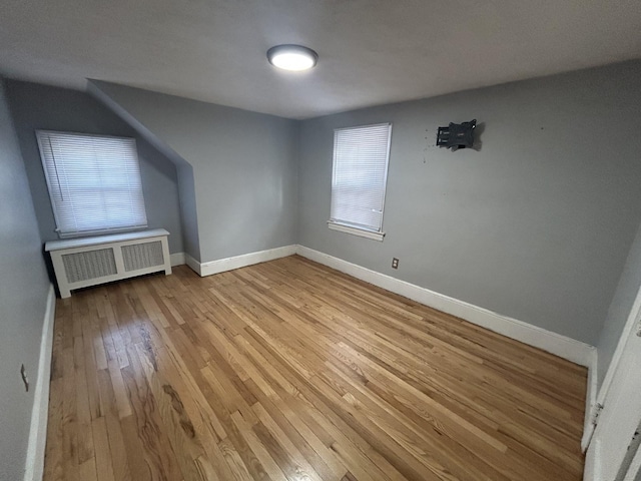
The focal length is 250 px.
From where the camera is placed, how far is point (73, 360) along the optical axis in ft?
6.20

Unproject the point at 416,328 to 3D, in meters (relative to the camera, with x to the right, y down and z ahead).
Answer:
(0.93, 0.85, 2.41)

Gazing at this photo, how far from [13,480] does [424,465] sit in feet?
5.75

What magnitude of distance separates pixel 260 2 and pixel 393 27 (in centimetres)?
69

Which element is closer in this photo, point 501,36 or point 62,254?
point 501,36

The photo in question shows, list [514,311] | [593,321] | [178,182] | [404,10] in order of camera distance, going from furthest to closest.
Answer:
[178,182] > [514,311] > [593,321] > [404,10]

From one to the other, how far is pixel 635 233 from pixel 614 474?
161 centimetres

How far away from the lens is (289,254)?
4441 mm

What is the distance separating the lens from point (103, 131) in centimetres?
293

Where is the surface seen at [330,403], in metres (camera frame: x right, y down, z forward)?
(0.06, 1.05, 1.61)

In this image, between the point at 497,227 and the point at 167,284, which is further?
the point at 167,284

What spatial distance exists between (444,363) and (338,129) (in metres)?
2.99

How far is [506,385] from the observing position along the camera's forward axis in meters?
1.79

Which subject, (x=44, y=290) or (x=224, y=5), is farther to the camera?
(x=44, y=290)

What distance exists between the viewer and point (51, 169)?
105 inches

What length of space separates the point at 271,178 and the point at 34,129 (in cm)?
255

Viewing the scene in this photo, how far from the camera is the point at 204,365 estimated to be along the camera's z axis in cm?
188

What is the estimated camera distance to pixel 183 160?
9.91 feet

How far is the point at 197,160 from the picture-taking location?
3.08m

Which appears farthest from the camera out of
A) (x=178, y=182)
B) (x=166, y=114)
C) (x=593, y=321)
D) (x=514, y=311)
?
(x=178, y=182)

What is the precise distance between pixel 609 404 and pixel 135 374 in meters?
2.77

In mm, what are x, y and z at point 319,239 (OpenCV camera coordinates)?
(-8, -8, 4051)

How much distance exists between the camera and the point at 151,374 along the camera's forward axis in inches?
70.1
